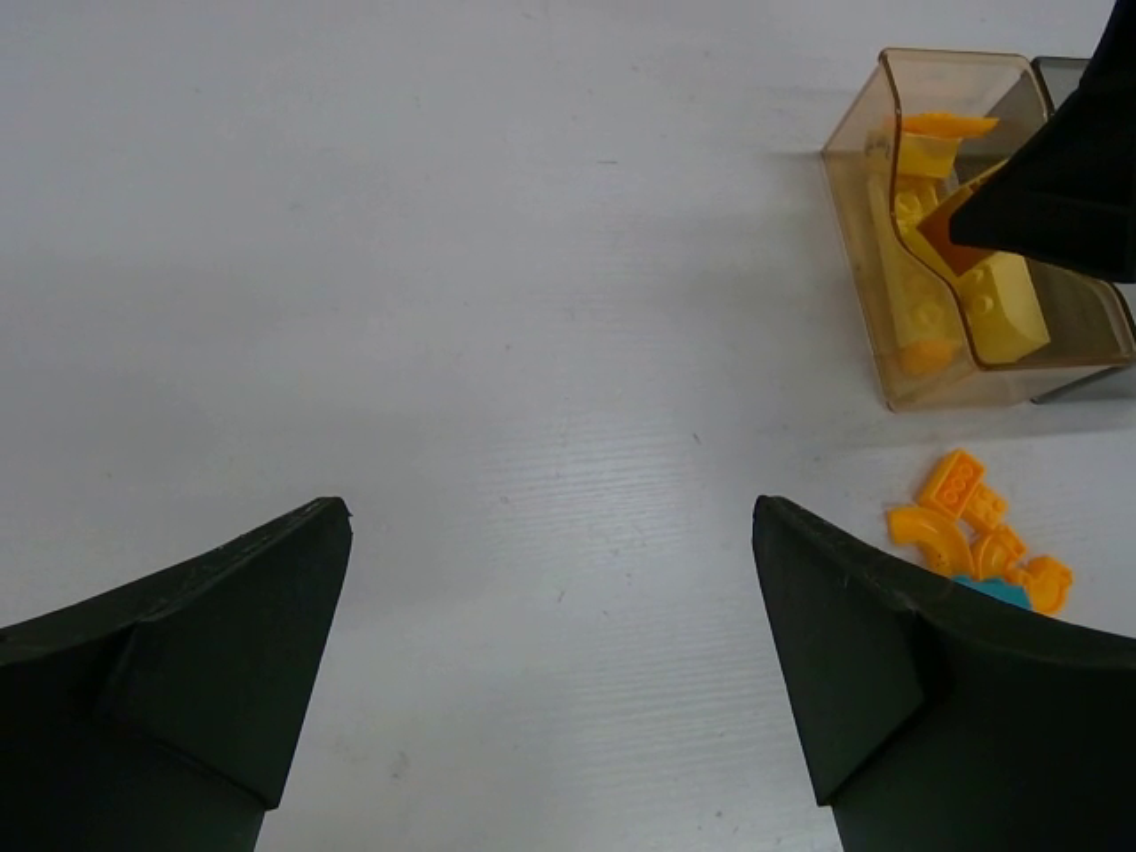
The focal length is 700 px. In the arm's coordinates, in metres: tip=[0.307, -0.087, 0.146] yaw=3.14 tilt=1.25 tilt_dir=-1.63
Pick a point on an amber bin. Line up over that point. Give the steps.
Amber bin: at (1000, 332)
Going straight down, the gripper lands at: (503, 595)
Error right in the image ~ 0.217 m
Error up in the image ~ 0.113 m
Image right, in the arm's axes = (cos(yaw), sin(yaw)) = (cos(3.14), sin(3.14)) = (-1.000, 0.002)
Image up, in the arm's axes = (-sin(yaw), cos(yaw)) = (-0.002, -1.000)
Move = error right * image right + error up * image up = 0.217 * (-1.000, 0.002) + 0.113 * (-0.002, -1.000) = (-0.217, -0.113) m
New position = tip + move = (0.307, -0.087) + (-0.217, -0.113) = (0.090, -0.200) m
Length of the move = sqrt((-0.217)**2 + (-0.113)**2) = 0.245 m
Already lined up (within 0.02 m)? 0.245 >= 0.02, so no
